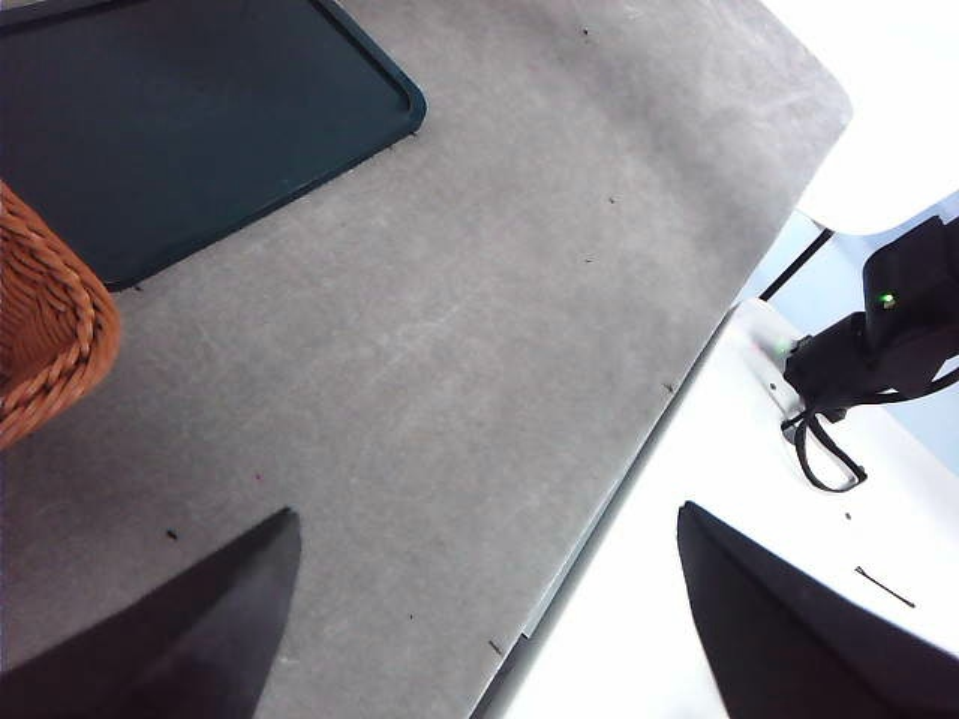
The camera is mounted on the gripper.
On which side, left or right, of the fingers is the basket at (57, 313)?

left

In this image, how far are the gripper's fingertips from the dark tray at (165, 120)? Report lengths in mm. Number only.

353

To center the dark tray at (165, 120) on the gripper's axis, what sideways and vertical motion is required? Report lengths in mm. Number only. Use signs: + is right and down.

(-181, -63)

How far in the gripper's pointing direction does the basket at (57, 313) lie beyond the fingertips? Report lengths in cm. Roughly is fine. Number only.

15

